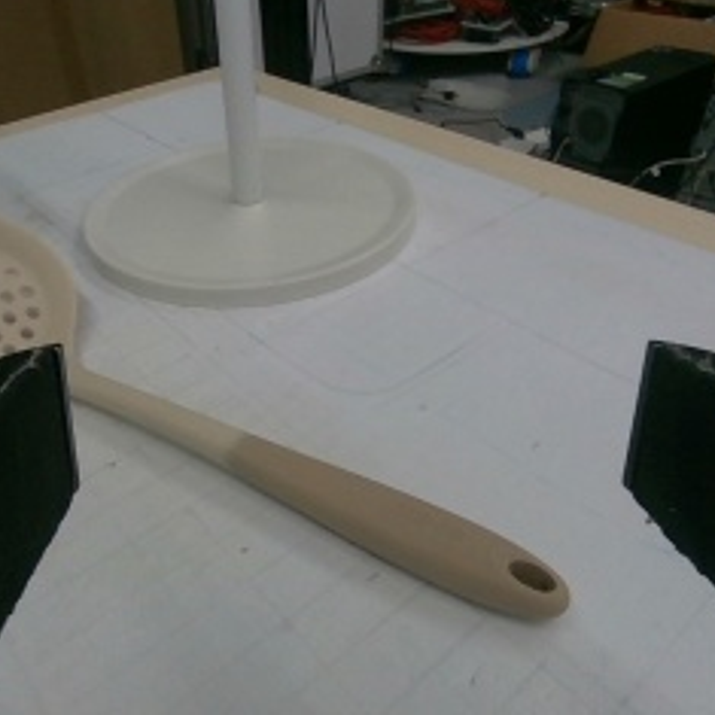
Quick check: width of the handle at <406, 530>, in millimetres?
19 mm
